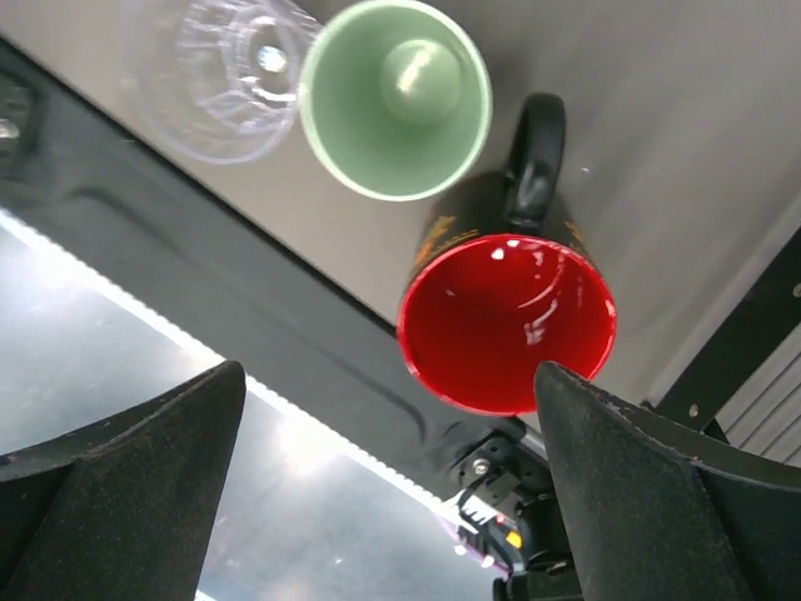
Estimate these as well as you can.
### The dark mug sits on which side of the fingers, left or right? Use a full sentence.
In the photo, the dark mug is found to the right of the gripper.

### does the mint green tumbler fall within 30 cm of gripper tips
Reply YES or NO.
YES.

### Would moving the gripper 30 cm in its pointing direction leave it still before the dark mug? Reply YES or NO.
NO.

